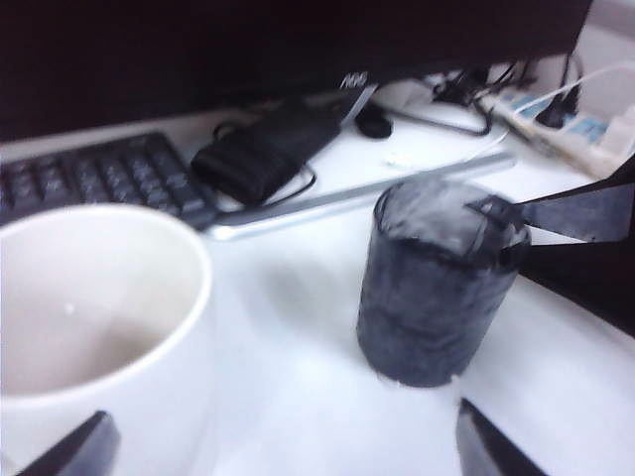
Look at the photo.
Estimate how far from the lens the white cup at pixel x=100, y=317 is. Approx. 0.198 m.
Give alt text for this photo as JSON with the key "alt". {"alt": "A white cup and a dark cup on a white desk, with a keyboard and monitor behind them"}
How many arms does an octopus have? An octopus has eight arms.
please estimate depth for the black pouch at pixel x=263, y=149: Approx. 0.381 m.
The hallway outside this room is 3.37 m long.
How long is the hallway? 3.37 m
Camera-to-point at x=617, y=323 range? Approx. 0.216 m.
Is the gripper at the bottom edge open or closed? Open, with fingers apart
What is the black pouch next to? The black pouch is next to the keyboard.
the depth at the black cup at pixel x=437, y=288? Approx. 0.192 m.
